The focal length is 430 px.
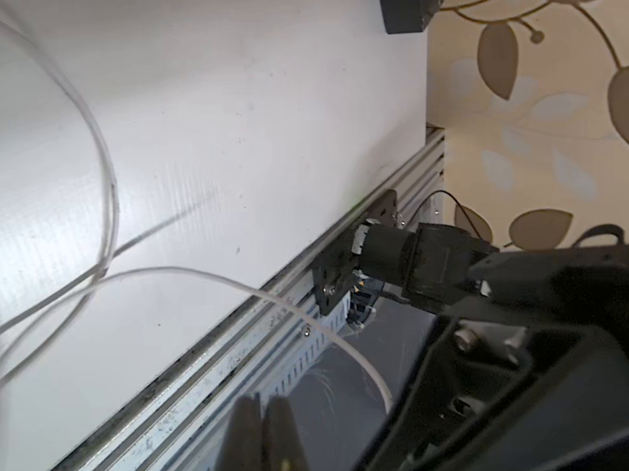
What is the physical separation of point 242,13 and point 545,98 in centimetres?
52.2

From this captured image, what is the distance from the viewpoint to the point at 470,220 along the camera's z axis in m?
0.809

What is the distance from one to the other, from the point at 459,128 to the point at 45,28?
667 mm

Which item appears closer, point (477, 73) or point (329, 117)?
point (329, 117)

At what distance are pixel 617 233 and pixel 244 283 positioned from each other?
49.0 centimetres

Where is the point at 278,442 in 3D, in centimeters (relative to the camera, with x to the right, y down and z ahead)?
(-0.7, 3.4, 8.3)

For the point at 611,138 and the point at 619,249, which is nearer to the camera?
the point at 619,249

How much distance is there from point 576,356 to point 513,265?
4.3 cm

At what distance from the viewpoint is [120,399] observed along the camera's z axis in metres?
0.298

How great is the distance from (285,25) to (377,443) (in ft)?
1.032

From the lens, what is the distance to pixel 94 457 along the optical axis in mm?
287

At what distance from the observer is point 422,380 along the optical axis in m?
0.149

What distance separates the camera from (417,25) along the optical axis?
0.479m

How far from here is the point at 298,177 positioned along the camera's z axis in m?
0.419

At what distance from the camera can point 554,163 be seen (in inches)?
27.25

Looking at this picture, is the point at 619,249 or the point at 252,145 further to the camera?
the point at 252,145

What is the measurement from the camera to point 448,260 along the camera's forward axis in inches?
19.12

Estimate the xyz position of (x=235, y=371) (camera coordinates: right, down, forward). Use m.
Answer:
(-0.074, 0.113, 0.404)

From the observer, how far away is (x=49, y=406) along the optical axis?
0.833 ft

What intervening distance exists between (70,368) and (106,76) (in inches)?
6.62

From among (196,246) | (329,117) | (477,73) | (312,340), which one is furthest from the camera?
(477,73)

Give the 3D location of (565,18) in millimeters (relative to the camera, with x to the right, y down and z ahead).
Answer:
(336, -278, 596)

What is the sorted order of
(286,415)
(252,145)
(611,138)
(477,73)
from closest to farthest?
(286,415), (252,145), (611,138), (477,73)
